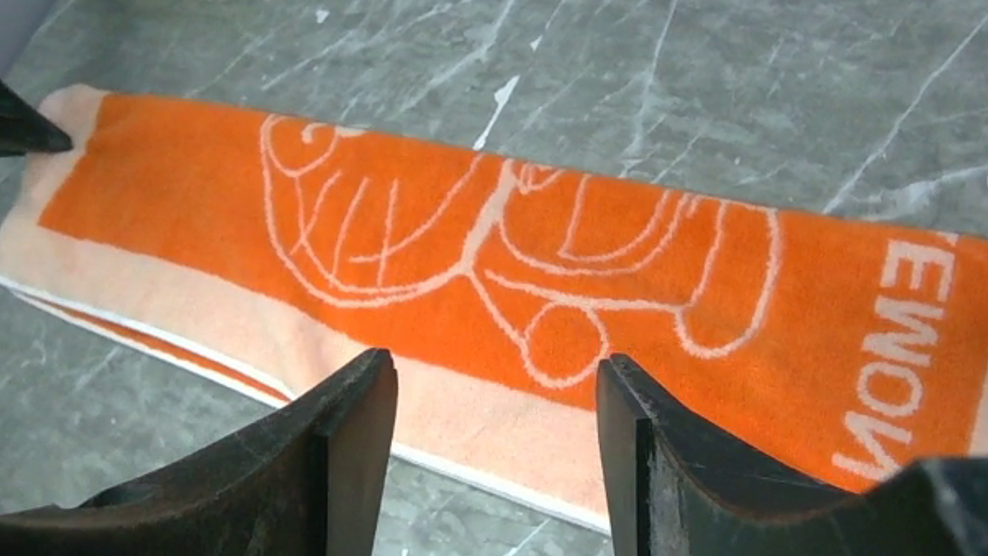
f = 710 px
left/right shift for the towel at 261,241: Left by 162 millimeters.
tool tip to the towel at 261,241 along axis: 228 millimeters.
